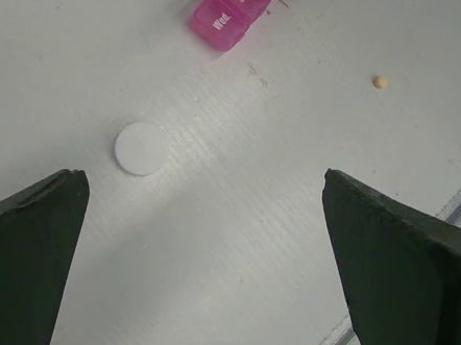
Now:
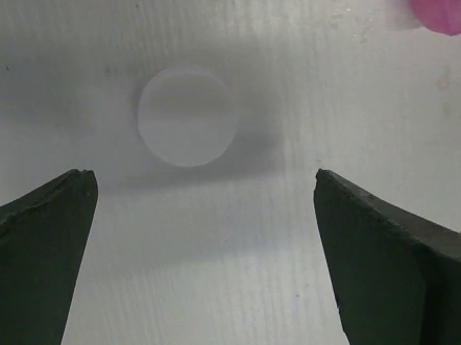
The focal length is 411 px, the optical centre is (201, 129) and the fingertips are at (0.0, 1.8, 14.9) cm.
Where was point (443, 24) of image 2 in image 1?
[226, 46]
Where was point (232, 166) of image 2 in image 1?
[177, 162]
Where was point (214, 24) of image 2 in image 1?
[130, 100]
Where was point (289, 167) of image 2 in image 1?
[206, 148]
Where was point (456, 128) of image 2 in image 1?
[274, 88]
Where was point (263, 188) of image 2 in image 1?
[200, 166]
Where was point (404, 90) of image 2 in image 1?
[236, 83]
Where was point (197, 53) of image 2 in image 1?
[130, 117]
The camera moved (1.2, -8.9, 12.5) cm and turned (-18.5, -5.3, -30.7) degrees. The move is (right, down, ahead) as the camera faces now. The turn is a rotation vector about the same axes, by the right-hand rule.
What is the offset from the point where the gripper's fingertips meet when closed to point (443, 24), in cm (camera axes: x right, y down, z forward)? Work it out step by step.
Same point in image 1: (226, 46)
Lens distortion: small
Corrected for the turn = (226, 46) rotated by (18.5, 5.3, 30.7) degrees = (351, -63)
Disparity in x = 351 - 443 = -92 px
Pixels from centre = 351 - 201 = 150 px
Depth = (focal length * move right - pixels from centre * move ahead) / disparity = (411 * 1.2 - 150 * 12.5) / (-92) = (493.2 - 1875) / (-92) = -1381.8 / (-92) = 15.0 cm
Right of the camera = (x - centre x) * depth / focal length = (443 - 201) * 15.0 / 411 = 8.8 cm
Down from the camera = (y - centre y) * depth / focal length = (24 - 129) * 15.0 / 411 = -3.8 cm
Offset = (right, down, depth) - fingertips = (8.8, -3.8, 15.0) - (0.0, 1.8, 14.9) = (8.8, -5.6, 0.1) cm
Between the fingers? no
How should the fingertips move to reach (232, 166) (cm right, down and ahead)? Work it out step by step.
Same point in image 1: (177, 162)
Lens distortion: small
Corrected for the turn = (177, 162) rotated by (18.5, 5.3, 30.7) degrees = (235, 26)
Disparity in y = 26 - 166 = -140 px
Pixels from centre = 26 - 129 = -103 px
Depth = (focal length * move down - pixels from centre * move ahead) / disparity = (411 * (-8.9) - (-103) * 12.5) / (-140) = (-3657.9 - (-1287.5)) / (-140) = -2370.4 / (-140) = 16.9 cm
Right of the camera = (x - centre x) * depth / focal length = (232 - 201) * 16.9 / 411 = 1.3 cm
Down from the camera = (y - centre y) * depth / focal length = (166 - 129) * 16.9 / 411 = 1.5 cm
Offset = (right, down, depth) - fingertips = (1.3, 1.5, 16.9) - (0.0, 1.8, 14.9) = (1.3, -0.3, 2.0) cm
Between the fingers? maybe
